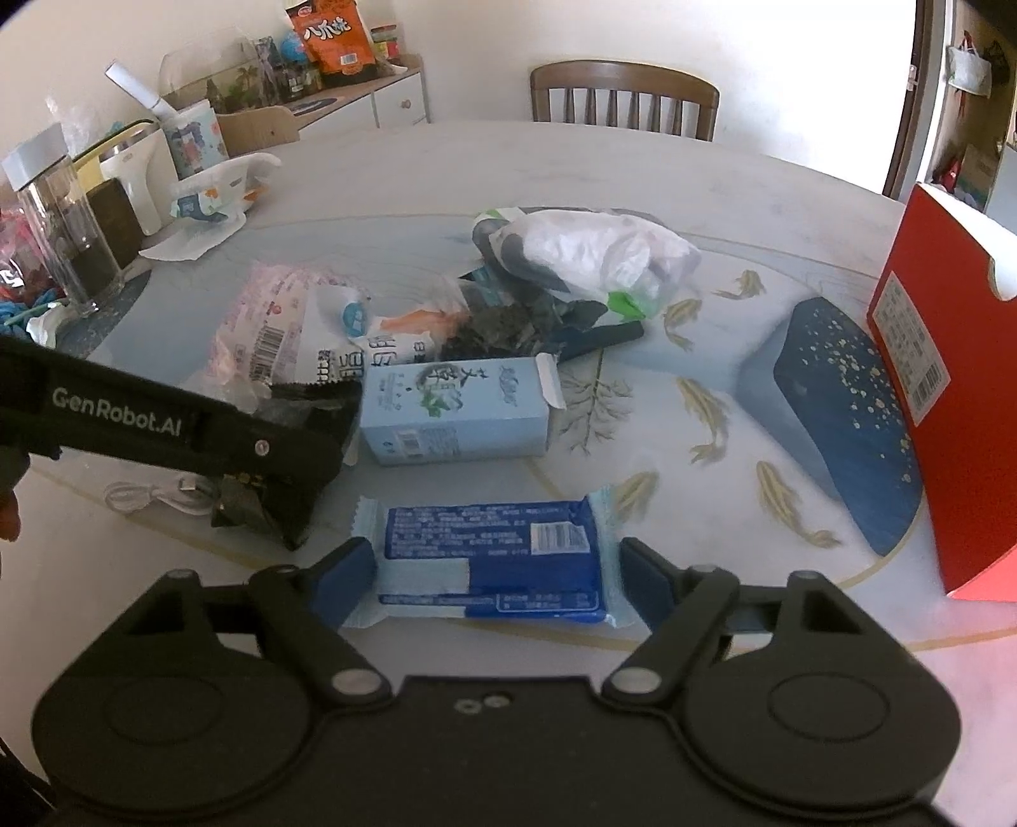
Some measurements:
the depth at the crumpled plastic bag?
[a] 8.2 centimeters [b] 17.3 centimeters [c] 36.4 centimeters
[b] 17.3 centimeters

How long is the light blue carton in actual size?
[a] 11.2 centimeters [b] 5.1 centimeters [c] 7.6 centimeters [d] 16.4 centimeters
[c] 7.6 centimeters

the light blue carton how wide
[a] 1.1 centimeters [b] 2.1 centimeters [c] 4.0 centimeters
[c] 4.0 centimeters

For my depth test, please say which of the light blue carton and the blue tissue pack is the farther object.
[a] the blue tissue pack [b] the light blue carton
[b] the light blue carton

